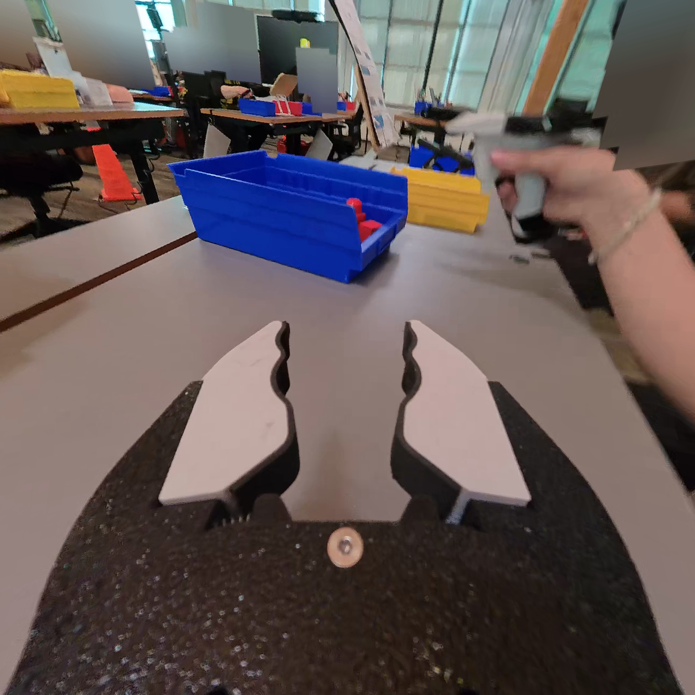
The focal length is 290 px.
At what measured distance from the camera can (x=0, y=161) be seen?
4.493 feet

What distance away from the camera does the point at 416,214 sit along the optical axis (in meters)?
0.83

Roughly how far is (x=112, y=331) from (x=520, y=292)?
1.658 feet

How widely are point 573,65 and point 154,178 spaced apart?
19.804 ft

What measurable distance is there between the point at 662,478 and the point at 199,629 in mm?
317

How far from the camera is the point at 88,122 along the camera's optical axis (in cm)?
157.2

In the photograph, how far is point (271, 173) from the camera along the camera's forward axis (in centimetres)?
55.4

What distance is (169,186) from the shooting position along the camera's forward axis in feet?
10.40

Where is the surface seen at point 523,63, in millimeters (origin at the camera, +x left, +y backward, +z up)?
(-2937, -4864, 4731)

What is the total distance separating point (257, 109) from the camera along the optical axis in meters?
2.76

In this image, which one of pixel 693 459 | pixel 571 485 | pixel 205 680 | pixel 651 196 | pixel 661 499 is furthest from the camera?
pixel 693 459

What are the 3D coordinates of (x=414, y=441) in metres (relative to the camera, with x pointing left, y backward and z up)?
(-0.016, -0.072, -0.023)

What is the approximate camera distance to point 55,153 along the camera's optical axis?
1.57 meters

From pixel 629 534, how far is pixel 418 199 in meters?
0.81

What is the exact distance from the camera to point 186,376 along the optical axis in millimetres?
252

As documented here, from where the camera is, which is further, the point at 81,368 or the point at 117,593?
the point at 81,368

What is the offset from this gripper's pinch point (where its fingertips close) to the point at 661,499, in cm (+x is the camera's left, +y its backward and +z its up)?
(-22.2, -6.3, -11.8)

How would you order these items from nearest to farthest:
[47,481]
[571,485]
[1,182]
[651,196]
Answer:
[571,485] → [47,481] → [651,196] → [1,182]

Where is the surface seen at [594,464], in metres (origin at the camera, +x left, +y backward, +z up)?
(-0.188, -0.222, -0.089)

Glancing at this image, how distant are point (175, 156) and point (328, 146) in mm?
2386

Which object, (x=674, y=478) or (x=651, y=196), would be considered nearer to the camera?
(x=674, y=478)

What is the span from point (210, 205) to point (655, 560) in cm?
55.1

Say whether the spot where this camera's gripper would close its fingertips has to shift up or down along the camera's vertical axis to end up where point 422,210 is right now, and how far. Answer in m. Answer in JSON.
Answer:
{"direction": "up", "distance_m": 0.372}

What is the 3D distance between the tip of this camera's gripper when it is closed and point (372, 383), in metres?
0.13

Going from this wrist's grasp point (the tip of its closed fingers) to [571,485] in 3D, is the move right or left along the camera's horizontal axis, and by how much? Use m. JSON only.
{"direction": "right", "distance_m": 0.048}

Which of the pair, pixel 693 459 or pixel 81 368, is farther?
pixel 693 459

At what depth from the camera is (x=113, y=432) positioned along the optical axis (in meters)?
0.21
